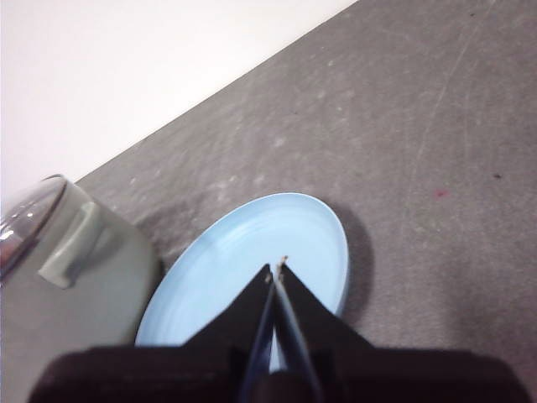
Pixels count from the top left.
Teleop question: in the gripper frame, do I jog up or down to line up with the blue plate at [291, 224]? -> down
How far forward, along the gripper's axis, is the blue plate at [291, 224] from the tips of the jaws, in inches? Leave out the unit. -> 7.6
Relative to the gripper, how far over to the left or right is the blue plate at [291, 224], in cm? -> right: 1.5
